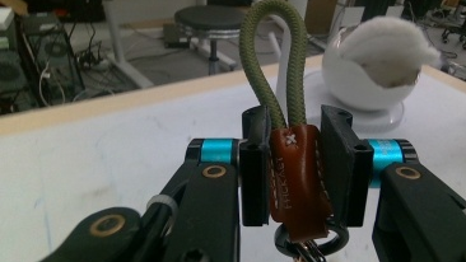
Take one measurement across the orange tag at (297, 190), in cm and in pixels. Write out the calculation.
True size ≈ 3.8 cm
Edges: (287, 128), (305, 239)
Size in pixels = √((305 − 287)² + (239 − 128)²) = 112 px
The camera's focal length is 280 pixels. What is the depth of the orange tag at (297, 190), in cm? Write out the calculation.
Depth = focal length × true size / size in pixels = 280 × 3.8 / 112 = 9.5 cm
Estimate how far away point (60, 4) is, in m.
2.084
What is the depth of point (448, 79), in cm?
61.0
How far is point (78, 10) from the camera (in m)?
2.152
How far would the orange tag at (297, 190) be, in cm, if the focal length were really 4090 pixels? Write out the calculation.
Depth = focal length × true size / size in pixels = 4090 × 3.8 / 112 = 138.8 cm
